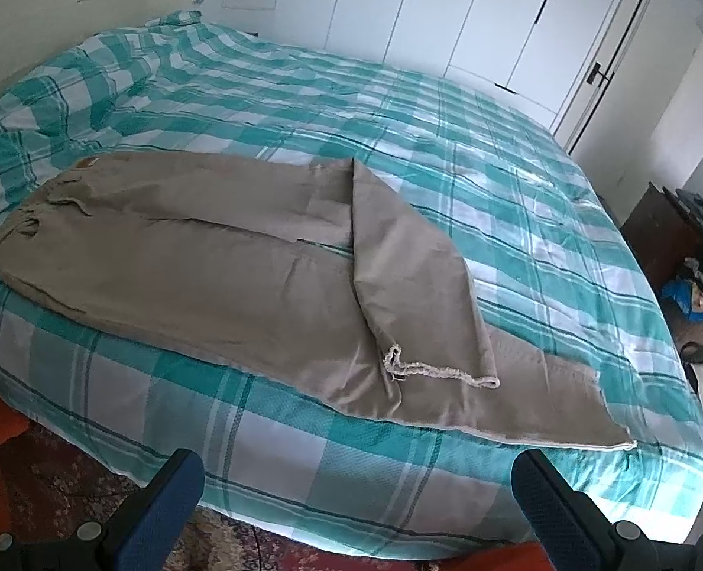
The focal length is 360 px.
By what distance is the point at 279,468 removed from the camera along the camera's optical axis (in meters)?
0.278

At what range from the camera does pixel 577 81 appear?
1.762 metres

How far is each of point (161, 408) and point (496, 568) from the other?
327mm

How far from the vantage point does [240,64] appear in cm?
109.9

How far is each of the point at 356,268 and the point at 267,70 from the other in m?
1.041

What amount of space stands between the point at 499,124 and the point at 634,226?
1.098 meters

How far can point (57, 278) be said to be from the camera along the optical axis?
32.6 centimetres

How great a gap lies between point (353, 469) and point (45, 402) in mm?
348

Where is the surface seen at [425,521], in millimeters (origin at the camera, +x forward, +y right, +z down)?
(284, 71, 219)

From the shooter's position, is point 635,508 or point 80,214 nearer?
point 635,508

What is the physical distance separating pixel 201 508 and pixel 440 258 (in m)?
0.642

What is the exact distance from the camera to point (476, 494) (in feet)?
0.922

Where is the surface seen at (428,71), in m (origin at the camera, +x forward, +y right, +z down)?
(1.992, 0.473, -1.387)

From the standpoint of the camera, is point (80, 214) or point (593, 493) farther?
point (80, 214)

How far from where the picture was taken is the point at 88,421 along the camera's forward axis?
283 mm

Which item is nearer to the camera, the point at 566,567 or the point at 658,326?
the point at 566,567

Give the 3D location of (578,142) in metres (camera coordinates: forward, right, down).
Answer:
(2.268, 1.718, -1.187)

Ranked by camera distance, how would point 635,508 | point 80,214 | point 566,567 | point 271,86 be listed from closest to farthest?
point 566,567
point 635,508
point 80,214
point 271,86

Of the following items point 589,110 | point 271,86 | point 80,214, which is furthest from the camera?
point 589,110

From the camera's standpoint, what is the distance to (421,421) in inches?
11.46

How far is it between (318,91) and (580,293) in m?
0.892

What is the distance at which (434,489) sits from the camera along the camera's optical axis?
0.282m

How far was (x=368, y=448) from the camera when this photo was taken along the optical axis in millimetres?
282
